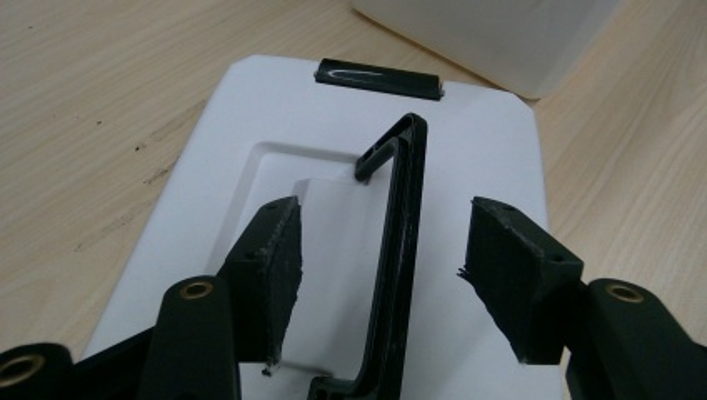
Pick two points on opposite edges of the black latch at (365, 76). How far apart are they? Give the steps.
Physical size ≈ 6.8 cm
Endpoints: (318, 70), (440, 88)
Apparent size = √((440 - 318)² + (88 - 70)²) = 123 px
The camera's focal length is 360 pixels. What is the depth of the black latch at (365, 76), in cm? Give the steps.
Depth = focal length × physical size / apparent size = 360 × 6.8 / 123 = 19.9 cm
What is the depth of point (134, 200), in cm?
19.1
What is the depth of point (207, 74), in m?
0.236
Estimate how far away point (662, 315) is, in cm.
6.1
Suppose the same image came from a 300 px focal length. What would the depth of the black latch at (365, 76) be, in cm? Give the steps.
Depth = focal length × physical size / apparent size = 300 × 6.8 / 123 = 16.6 cm
